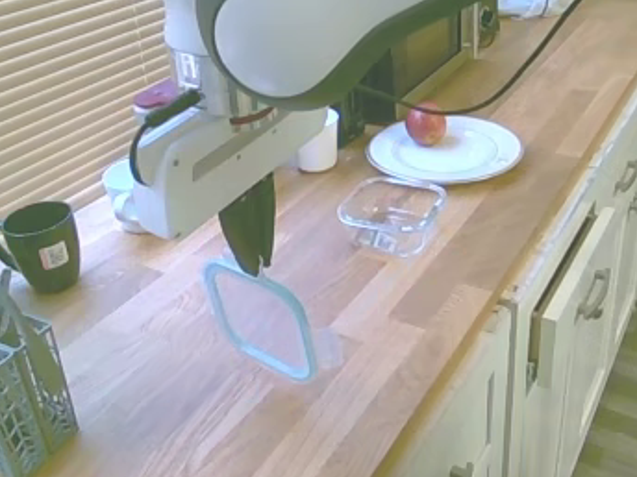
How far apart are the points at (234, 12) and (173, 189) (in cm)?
17.4
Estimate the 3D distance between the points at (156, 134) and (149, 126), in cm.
0.9
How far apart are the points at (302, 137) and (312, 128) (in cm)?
1.4
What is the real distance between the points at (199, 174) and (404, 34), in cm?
21.8
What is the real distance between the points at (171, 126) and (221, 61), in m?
0.129
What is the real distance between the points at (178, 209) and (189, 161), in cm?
3.5
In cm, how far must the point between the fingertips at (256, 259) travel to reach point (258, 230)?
4.3
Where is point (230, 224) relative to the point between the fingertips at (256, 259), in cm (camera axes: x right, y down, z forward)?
-1.7, -3.4, -3.6
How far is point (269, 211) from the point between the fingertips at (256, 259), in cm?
5.3
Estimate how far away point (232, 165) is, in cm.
55.4
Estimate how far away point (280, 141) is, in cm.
59.9
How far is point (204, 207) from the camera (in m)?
0.540
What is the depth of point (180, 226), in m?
0.523
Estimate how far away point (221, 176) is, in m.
0.546
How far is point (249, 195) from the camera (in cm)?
59.6
